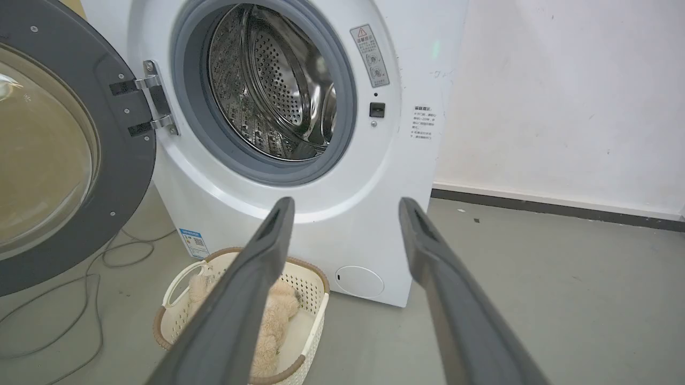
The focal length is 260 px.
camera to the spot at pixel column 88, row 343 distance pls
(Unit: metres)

0.578 metres

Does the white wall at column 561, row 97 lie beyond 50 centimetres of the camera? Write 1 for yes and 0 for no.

1

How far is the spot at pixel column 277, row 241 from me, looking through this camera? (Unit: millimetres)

86 millimetres

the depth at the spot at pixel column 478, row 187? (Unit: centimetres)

92.8 centimetres

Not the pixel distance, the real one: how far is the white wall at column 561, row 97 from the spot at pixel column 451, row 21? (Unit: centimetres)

65.9 centimetres

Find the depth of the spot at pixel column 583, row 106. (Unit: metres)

0.714 metres

